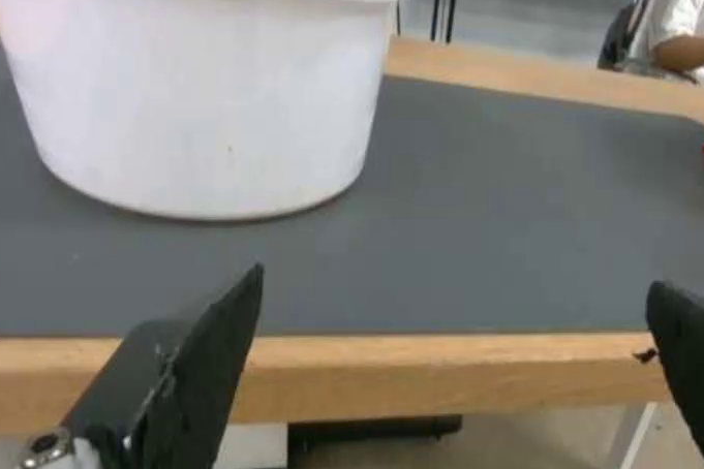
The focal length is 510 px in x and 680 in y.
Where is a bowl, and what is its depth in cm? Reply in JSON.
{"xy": [187, 80], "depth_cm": 23.1}
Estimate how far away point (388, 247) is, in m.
0.297
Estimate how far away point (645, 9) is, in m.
2.176
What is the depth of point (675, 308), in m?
0.114
